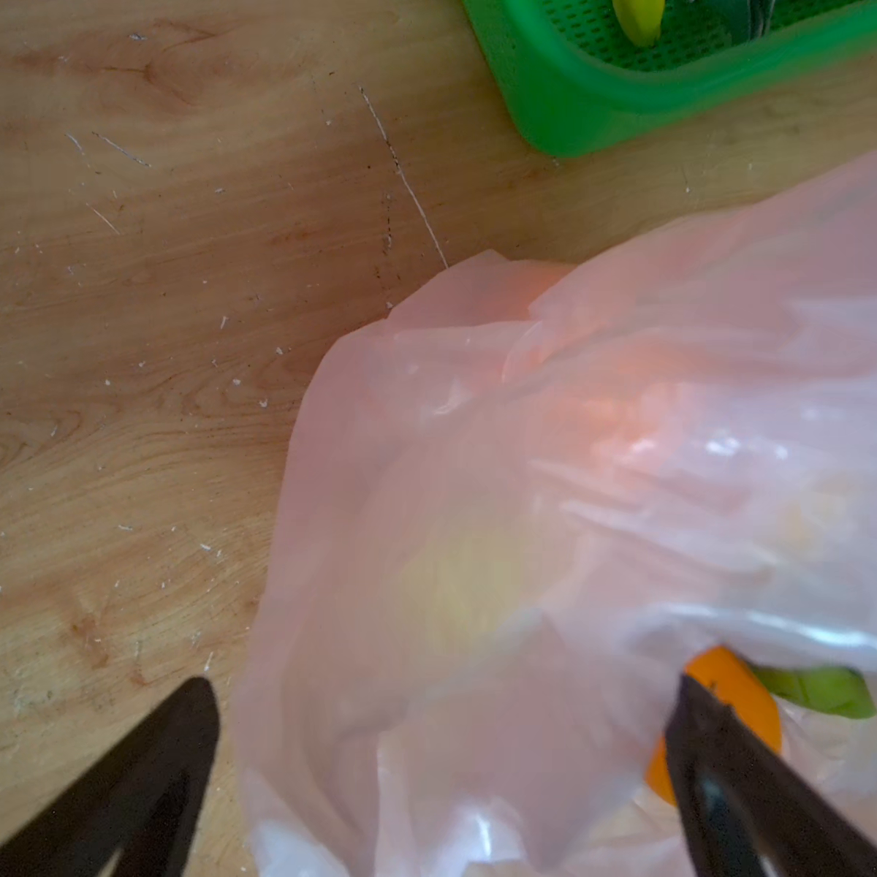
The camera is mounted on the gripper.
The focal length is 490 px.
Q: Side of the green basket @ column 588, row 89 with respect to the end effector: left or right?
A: Right.
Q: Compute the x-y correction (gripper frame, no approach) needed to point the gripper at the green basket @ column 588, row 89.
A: Right: 66 mm, up: 113 mm.
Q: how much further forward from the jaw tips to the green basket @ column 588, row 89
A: 182 mm.
